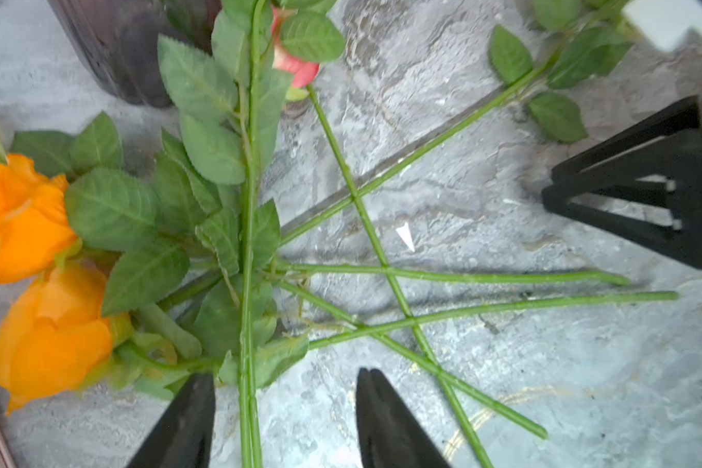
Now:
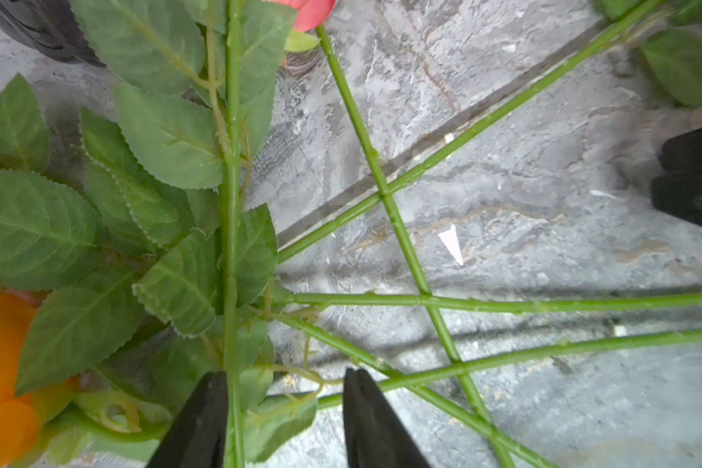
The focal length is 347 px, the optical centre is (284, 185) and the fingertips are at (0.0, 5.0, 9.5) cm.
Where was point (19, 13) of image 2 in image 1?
[107, 72]
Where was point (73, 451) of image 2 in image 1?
[126, 380]
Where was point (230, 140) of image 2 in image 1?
[251, 152]
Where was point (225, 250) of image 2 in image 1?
[245, 227]
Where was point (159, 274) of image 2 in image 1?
[211, 225]
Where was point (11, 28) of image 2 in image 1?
[105, 82]
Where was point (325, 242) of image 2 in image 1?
[313, 234]
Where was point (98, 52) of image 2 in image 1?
[171, 95]
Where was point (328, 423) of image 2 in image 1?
[318, 369]
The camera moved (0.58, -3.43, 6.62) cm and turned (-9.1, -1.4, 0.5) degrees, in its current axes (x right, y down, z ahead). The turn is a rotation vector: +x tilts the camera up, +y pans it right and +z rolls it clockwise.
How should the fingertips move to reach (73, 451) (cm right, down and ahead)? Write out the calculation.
In image 1: (126, 380)
Lens distortion: small
Corrected for the turn = (126, 380) rotated by (9.1, 1.4, -0.5) degrees = (148, 313)
Shift in y = 313 - 451 = -138 px
Pixels from centre = 313 - 185 = 128 px
Depth = (focal length · move down - pixels from centre · move ahead) / shift = (347 · (-3.43) - 128 · 6.62) / (-138) = (-1190.21 - 847.36) / (-138) = -2037.57 / (-138) = 14.8 cm
Right of the camera ≈ -9.0 cm
Down from the camera ≈ 10.7 cm
From the fingertips = (right, down, depth) - fingertips = (-9.0, 10.7, 14.8) - (0.0, 5.0, 9.5) = (-9.0, 5.7, 5.3) cm
Would closing now pinch that exact spot? no
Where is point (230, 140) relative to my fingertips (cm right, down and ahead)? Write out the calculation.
In image 1: (251, 152)
Lens distortion: small
Corrected for the turn = (251, 152) rotated by (9.1, 1.4, -0.5) degrees = (258, 95)
Shift in y = 95 - 140 = -45 px
Pixels from centre = 95 - 185 = -90 px
Depth = (focal length · move down - pixels from centre · move ahead) / shift = (347 · (-3.43) - (-90) · 6.62) / (-45) = (-1190.21 - (-595.8)) / (-45) = -594.41 / (-45) = 13.2 cm
Right of the camera = (x - centre x) · depth / focal length = (230 - 284) · 13.2 / 347 = -2.1 cm
Down from the camera = (y - centre y) · depth / focal length = (140 - 185) · 13.2 / 347 = -1.7 cm
From the fingertips = (right, down, depth) - fingertips = (-2.1, -1.7, 13.2) - (0.0, 5.0, 9.5) = (-2.1, -6.7, 3.7) cm
Would closing now pinch that exact spot? no
